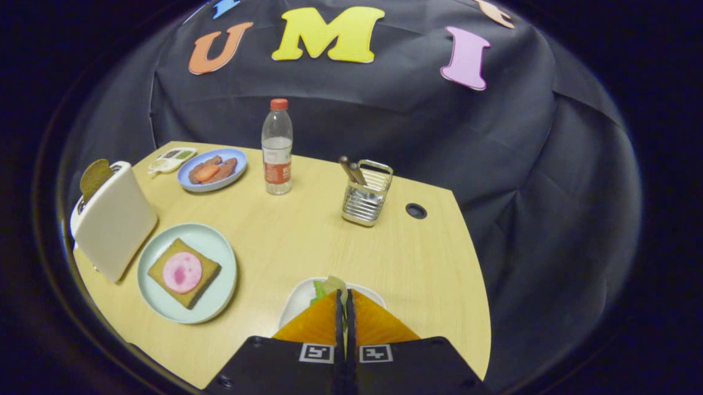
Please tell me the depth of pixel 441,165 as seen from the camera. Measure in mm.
674 millimeters

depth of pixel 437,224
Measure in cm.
42.5 centimeters

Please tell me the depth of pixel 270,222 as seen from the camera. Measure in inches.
13.7 inches

